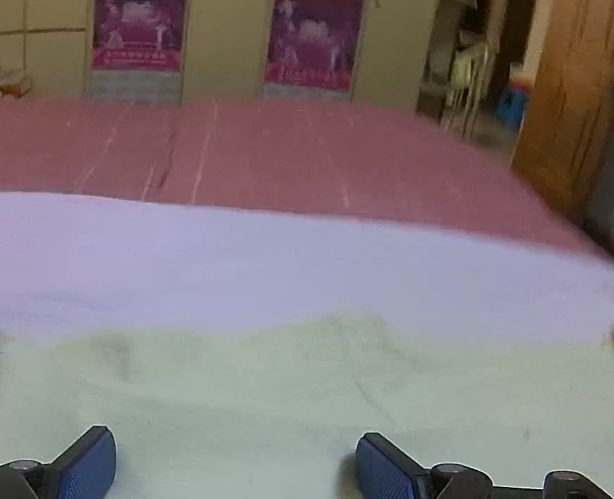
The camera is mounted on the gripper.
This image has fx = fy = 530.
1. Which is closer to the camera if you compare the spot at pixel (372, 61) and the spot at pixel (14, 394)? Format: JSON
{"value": "spot at pixel (14, 394)"}
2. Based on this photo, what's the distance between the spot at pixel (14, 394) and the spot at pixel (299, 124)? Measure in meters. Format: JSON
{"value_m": 1.43}
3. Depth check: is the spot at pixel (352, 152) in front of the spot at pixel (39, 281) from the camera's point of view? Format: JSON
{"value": false}
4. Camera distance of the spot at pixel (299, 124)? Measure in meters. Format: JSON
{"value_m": 1.49}
